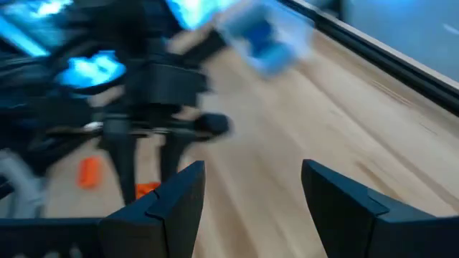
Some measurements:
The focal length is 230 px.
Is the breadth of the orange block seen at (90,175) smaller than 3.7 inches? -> Yep
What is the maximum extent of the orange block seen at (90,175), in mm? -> close to 70 millimeters
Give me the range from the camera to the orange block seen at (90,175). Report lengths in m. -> About 0.495 meters.
